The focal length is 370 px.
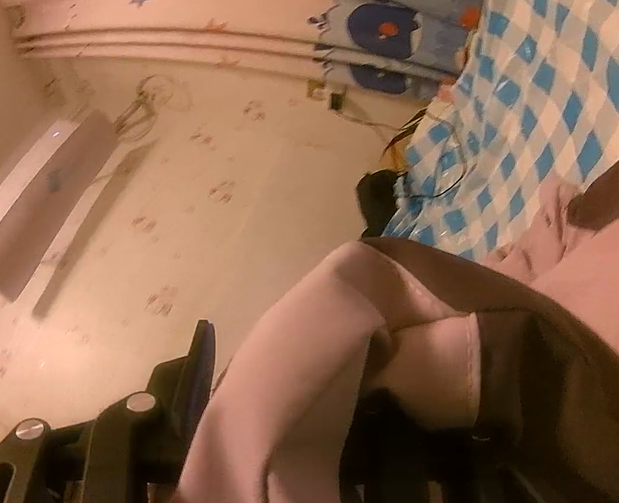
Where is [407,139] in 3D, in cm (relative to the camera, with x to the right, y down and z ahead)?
(35.6, -39.0, 124.2)

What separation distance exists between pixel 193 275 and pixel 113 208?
20.70 inches

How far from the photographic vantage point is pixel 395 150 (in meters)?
1.280

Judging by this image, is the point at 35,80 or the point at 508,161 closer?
the point at 508,161

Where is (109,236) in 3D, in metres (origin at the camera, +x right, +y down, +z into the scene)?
(-0.824, -0.059, 1.365)

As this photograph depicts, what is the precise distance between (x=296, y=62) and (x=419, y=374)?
1326mm

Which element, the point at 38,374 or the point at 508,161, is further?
the point at 38,374

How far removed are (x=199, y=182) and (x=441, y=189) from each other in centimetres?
103.3

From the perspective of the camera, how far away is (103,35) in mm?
1194

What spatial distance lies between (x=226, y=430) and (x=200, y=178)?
5.220 ft

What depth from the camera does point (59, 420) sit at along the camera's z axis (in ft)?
3.178

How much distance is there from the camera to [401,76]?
3.778 ft

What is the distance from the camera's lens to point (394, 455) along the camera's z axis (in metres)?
0.065

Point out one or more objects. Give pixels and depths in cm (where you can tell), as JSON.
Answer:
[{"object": "bed", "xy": [544, 110], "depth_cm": 53.2}, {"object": "glossy blue-and-white checked cover", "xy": [615, 20]}]

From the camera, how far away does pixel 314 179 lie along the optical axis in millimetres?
1575

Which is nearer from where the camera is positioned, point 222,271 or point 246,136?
point 222,271

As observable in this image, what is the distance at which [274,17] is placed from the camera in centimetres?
104.3

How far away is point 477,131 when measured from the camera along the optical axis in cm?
83.7
